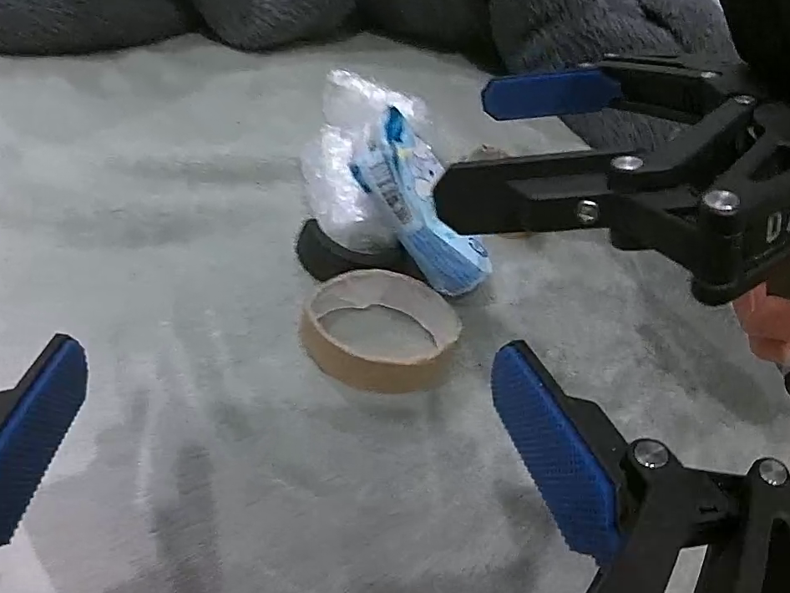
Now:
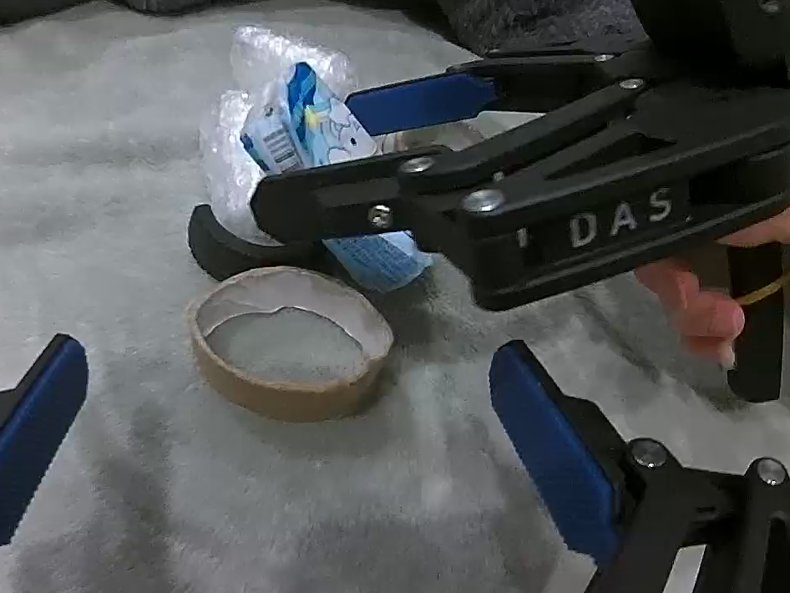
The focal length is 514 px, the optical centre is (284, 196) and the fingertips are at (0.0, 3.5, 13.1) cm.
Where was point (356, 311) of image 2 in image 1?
[433, 307]
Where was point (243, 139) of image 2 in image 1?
[351, 167]
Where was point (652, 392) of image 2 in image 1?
[681, 393]
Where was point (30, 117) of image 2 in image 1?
[146, 136]
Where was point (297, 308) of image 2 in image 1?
[383, 305]
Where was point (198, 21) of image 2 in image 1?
[287, 59]
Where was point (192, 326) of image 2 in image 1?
[307, 313]
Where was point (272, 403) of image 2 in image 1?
[368, 376]
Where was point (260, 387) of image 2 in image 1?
[362, 361]
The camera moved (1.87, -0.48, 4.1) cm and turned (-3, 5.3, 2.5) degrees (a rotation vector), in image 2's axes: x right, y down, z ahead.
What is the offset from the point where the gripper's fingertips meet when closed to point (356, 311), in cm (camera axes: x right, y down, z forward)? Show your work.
Match in image 1: (433, 307)
Lens distortion: small
With the camera's turn undone = (433, 307) rotated by (3, -5.3, -2.5) degrees = (385, 272)
Parallax in y = 272 - 311 = -39 px
Pixels from centre = 272 - 196 = 76 px
Depth = (focal length * move down - pixels from centre * move ahead) / parallax = (514 * (-0.48) - 76 * 4.1) / (-39) = (-246.72 - 311.6) / (-39) = -558.32 / (-39) = 14.3 cm
Right of the camera = (x - centre x) * depth / focal length = (356 - 284) * 14.3 / 514 = 2.0 cm
Down from the camera = (y - centre y) * depth / focal length = (311 - 196) * 14.3 / 514 = 3.2 cm
From the fingertips = (right, down, depth) - fingertips = (2.0, 3.2, 14.3) - (0.0, 3.5, 13.1) = (2.0, -0.3, 1.2) cm
Between the fingers? maybe
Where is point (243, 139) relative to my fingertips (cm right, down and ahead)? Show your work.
Match in image 1: (351, 167)
Lens distortion: small
With the camera's turn undone = (351, 167) rotated by (3, -5.3, -2.5) degrees = (301, 138)
Parallax in x = 301 - 243 = 58 px
Pixels from centre = 301 - 284 = 17 px
Depth = (focal length * move right - pixels from centre * move ahead) / parallax = (514 * 1.87 - 17 * 4.1) / 58 = (961.18 - 69.7) / 58 = 891.48 / 58 = 15.4 cm
Right of the camera = (x - centre x) * depth / focal length = (243 - 284) * 15.4 / 514 = -1.2 cm
Down from the camera = (y - centre y) * depth / focal length = (139 - 196) * 15.4 / 514 = -1.7 cm
From the fingertips = (right, down, depth) - fingertips = (-1.2, -1.7, 15.4) - (0.0, 3.5, 13.1) = (-1.2, -5.2, 2.3) cm
Between the fingers? no
